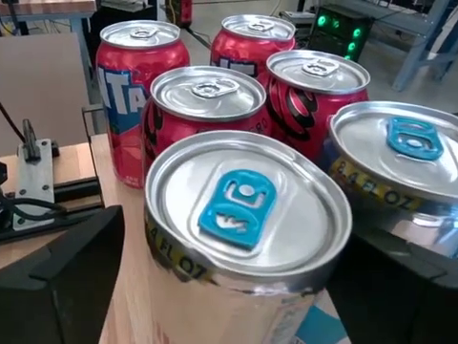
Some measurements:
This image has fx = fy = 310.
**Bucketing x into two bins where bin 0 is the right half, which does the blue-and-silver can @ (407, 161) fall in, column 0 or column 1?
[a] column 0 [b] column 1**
a

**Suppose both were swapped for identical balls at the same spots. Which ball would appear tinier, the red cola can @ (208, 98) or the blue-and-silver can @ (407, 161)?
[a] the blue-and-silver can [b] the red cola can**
b

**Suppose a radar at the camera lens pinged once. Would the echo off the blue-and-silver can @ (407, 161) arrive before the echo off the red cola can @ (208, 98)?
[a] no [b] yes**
b

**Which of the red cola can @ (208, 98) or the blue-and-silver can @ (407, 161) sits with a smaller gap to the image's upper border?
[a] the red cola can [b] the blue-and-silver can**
a

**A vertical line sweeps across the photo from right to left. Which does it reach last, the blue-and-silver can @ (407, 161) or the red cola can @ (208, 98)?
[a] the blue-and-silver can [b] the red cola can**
b

